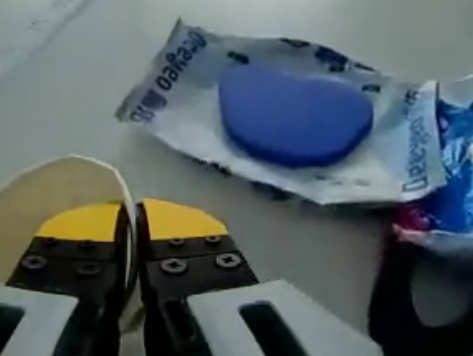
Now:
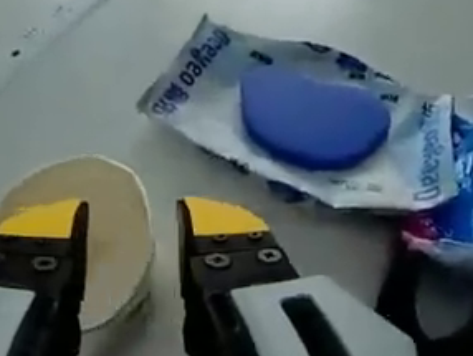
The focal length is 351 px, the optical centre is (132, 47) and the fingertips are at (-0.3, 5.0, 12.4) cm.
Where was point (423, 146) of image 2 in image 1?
[409, 135]
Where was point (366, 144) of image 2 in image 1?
[350, 138]
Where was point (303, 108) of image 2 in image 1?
[283, 105]
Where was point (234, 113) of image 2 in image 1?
[213, 115]
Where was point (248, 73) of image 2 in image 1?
[226, 74]
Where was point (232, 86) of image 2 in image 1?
[210, 89]
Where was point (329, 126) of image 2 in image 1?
[311, 122]
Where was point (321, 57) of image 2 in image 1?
[300, 52]
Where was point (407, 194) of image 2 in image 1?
[395, 186]
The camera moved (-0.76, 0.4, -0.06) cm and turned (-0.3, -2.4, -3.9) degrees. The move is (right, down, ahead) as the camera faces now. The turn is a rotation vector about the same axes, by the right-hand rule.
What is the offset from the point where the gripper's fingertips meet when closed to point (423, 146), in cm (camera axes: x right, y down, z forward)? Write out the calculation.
Match in image 1: (409, 135)
Lens distortion: large, but it mostly cancels out here
Without the rotation = (409, 135) rotated by (0.3, 2.4, 3.9) degrees = (426, 156)
Shift in y = 156 - 146 = 10 px
Pixels from centre = 156 - 47 = 109 px
Depth = (focal length × move down - pixels from centre × move ahead) / shift = (351 × 0.4 - 109 × (-0.06)) / 10 = (140.4 - (-6.54)) / 10 = 146.94 / 10 = 14.7 cm
Right of the camera ≈ 17.2 cm
Down from the camera ≈ 5.8 cm
Offset = (right, down, depth) - fingertips = (17.2, 5.8, 14.7) - (-0.3, 5.0, 12.4) = (17.5, 0.8, 2.3) cm
Between the fingers? no
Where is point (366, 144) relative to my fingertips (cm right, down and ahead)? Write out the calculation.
Match in image 1: (350, 138)
Lens distortion: too large to triangulate
Depth by eye ≈ 17.4 cm
Right of the camera ≈ 14.3 cm
Down from the camera ≈ 5.9 cm
Offset = (right, down, depth) - fingertips = (14.3, 5.9, 17.4) - (-0.3, 5.0, 12.4) = (14.6, 0.9, 5.0) cm
Between the fingers? no
